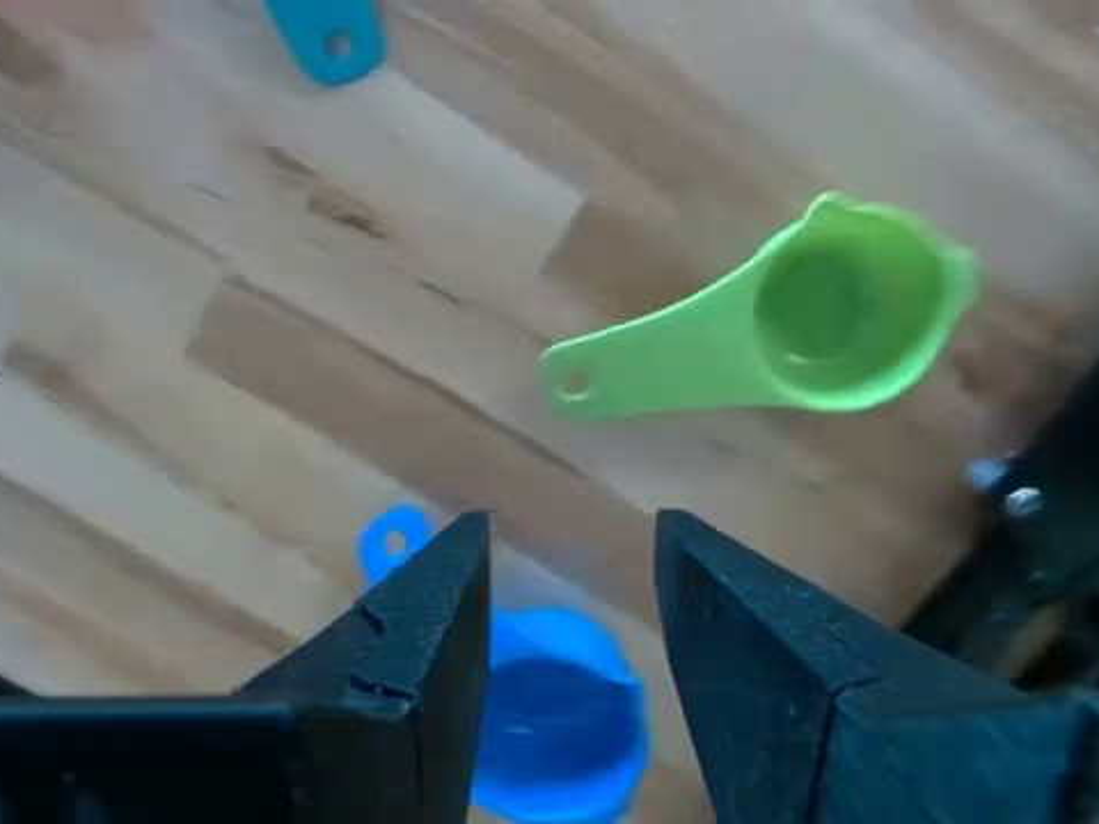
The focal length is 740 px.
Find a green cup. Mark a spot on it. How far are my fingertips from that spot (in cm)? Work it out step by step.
Where the fingertips would meet: pixel (586, 542), depth ≈ 10.9 cm
Green cup: pixel (797, 328), depth ≈ 25.0 cm
Forward = object depth − fingertip depth = 25.0 − 10.9 = 14.1 cm
Right of the fingertips ≈ 8.5 cm
Down from the fingertips ≈ -4.8 cm
Distance = √(forward² + right² + down²) = √(14.1² + 8.5² + (-4.8)²) = 17.1 cm
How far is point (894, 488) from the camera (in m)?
0.290
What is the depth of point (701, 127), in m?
0.257
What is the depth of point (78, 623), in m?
0.328
